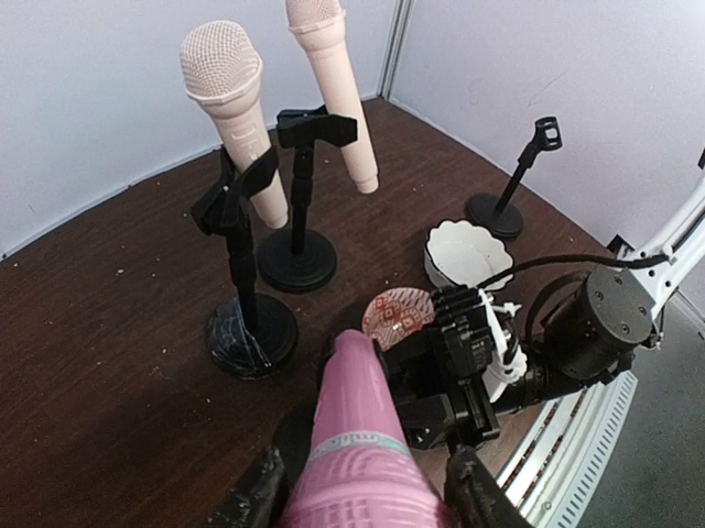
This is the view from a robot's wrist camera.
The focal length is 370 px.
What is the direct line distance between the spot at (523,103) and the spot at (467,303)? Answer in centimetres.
73.9
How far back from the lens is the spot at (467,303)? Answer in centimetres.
17.7
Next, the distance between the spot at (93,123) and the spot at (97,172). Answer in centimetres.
9.1
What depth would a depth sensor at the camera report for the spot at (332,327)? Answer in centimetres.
45.7
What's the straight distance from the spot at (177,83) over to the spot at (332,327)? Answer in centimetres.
49.2
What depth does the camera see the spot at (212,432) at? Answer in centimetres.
34.9
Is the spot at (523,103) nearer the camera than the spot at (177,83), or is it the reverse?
spot at (177,83)
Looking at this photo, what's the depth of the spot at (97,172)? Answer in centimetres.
51.3
